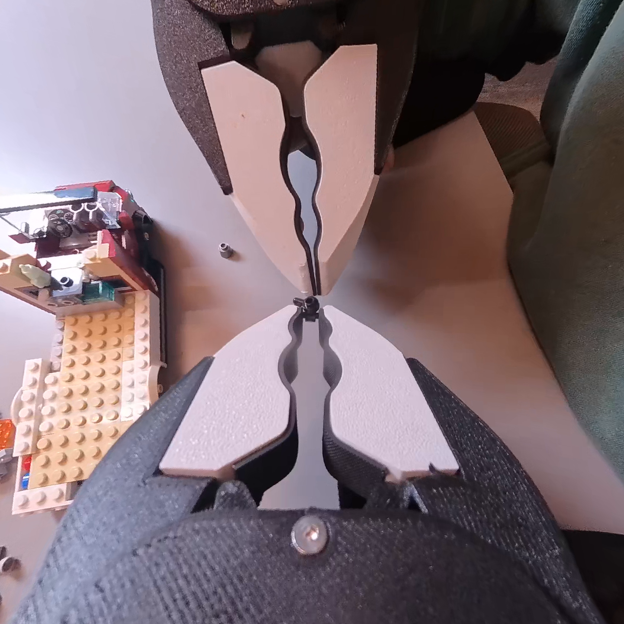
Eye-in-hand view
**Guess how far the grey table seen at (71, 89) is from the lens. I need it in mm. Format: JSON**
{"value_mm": 269}

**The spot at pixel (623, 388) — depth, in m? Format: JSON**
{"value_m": 0.150}

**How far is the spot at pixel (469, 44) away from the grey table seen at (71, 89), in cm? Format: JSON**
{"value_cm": 32.8}

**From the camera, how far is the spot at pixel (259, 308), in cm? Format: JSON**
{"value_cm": 19.8}

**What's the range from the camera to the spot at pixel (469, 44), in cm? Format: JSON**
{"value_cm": 24.2}

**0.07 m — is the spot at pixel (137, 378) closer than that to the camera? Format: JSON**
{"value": false}

